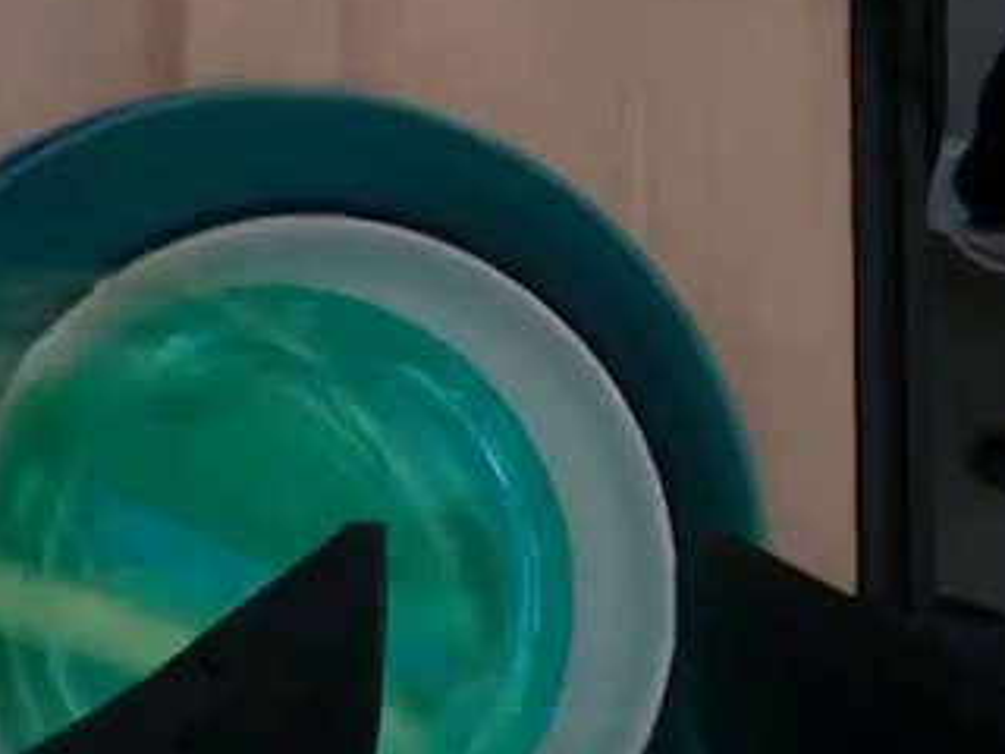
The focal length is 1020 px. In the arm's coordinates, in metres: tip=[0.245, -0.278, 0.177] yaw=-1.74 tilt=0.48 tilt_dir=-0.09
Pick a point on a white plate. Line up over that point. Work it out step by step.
White plate: pixel (626, 504)
Where the gripper would land: (521, 557)
Gap right in the image ≈ 0.026 m
Gap up in the image ≈ 0.014 m
Image right, in the arm's axes = (cos(yaw), sin(yaw)) = (cos(-1.74), sin(-1.74)) = (-0.168, -0.986)
Image up, in the arm's axes = (-sin(yaw), cos(yaw)) = (0.986, -0.168)
Move = gap right * image right + gap up * image up = 0.026 * (-0.168, -0.986) + 0.014 * (0.986, -0.168) = (0.009, -0.028) m
Goal = tip + move = (0.245, -0.278) + (0.009, -0.028) = (0.254, -0.306) m
Distance to move = sqrt(0.009^2 + (-0.028)^2) = 0.029 m
Lined up already (within 0.02 m)? 0.029 >= 0.02, so no
